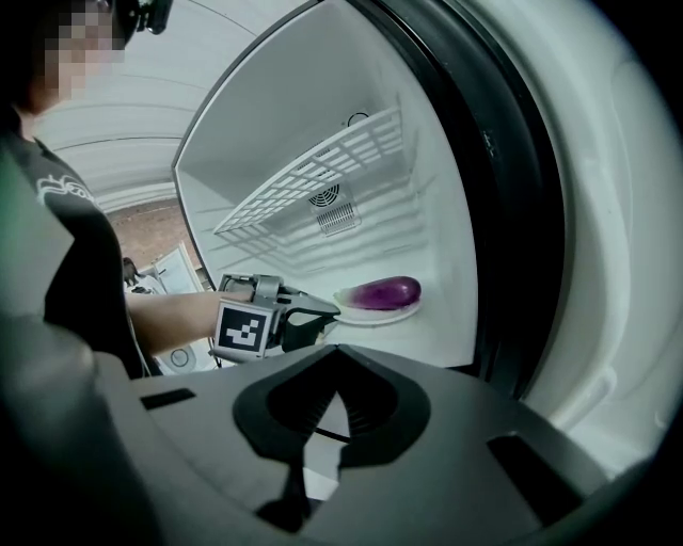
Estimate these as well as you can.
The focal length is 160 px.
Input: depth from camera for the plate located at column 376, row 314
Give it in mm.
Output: 261 millimeters
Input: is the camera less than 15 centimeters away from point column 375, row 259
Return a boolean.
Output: False
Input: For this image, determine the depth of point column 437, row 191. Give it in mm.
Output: 126 millimeters
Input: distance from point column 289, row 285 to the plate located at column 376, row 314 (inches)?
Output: 10.5 inches
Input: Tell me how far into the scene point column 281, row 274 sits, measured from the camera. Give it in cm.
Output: 41.7 centimeters
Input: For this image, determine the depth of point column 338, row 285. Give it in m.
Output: 0.415 meters
